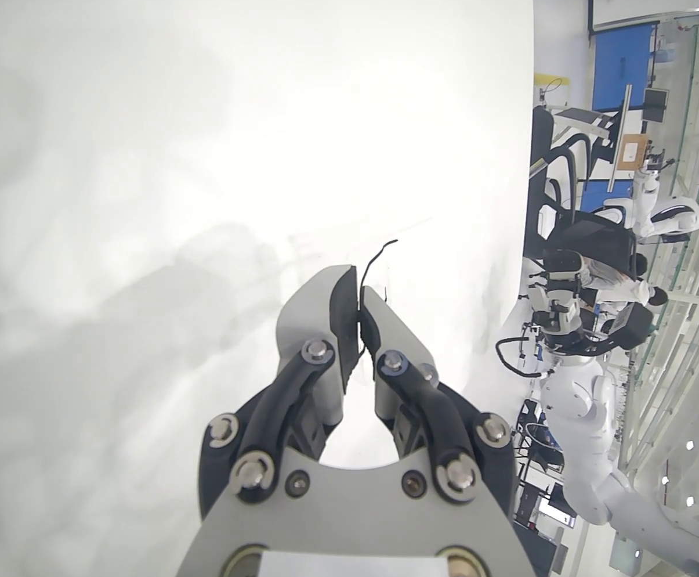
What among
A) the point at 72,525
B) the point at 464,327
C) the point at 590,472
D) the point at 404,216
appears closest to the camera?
the point at 72,525

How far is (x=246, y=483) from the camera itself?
5.6 cm

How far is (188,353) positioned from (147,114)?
0.103 m

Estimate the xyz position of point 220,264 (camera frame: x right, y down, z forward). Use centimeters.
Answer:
(-6.4, -1.2, 13.7)

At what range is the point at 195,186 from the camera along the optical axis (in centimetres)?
12.2

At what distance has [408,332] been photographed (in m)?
0.105

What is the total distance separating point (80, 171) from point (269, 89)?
91mm

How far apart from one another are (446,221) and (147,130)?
27.7 centimetres

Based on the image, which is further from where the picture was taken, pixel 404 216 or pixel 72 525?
pixel 404 216

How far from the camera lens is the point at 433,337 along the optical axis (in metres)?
0.342

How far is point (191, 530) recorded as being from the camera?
15.1 cm

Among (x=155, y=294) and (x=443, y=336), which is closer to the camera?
(x=155, y=294)

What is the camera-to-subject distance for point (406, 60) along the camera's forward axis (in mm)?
205

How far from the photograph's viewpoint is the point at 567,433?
482 millimetres

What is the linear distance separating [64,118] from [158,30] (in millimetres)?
49

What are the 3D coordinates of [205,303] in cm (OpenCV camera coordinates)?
(-7.0, 0.7, 13.6)

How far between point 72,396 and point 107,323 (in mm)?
31

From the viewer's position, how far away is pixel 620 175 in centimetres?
187.7

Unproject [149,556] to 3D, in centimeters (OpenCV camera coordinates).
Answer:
(-10.6, 14.1, 13.5)

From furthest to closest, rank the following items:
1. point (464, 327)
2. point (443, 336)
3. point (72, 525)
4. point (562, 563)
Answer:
point (562, 563) → point (464, 327) → point (443, 336) → point (72, 525)

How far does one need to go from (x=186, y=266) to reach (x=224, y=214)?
0.030 metres

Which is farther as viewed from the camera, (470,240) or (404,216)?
(470,240)

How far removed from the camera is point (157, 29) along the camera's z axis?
0.099m
